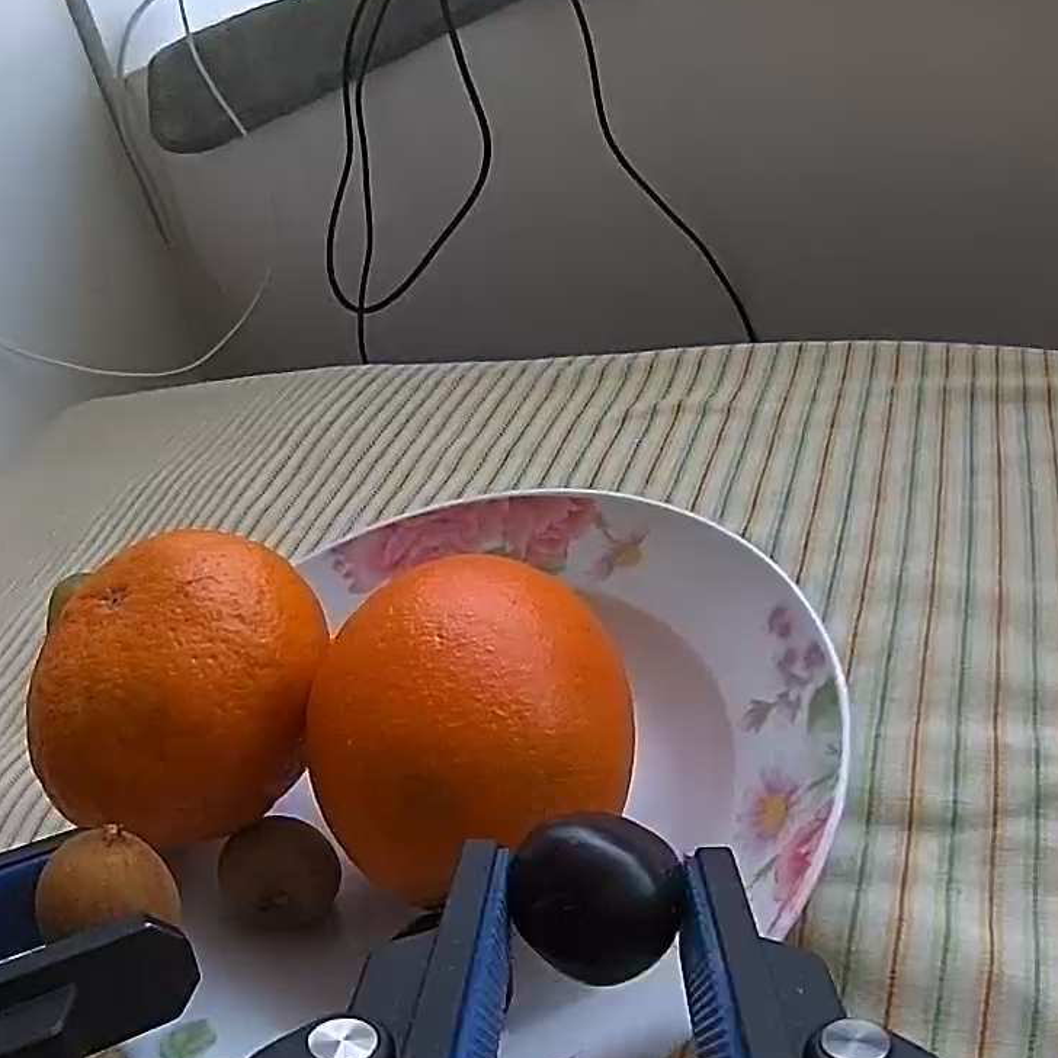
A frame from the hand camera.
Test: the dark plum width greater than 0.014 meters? Yes
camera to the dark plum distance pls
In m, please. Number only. 0.113
